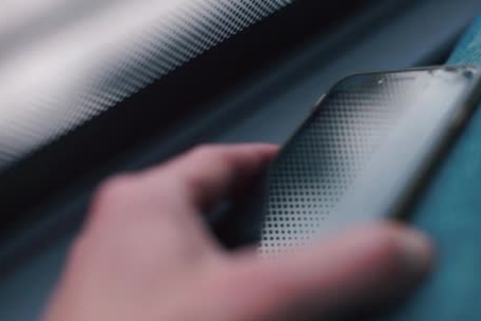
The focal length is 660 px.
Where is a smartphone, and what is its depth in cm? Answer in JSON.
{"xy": [356, 155], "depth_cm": 26.2}
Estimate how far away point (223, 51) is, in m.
0.362
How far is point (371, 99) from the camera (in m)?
0.287
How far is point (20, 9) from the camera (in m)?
0.282
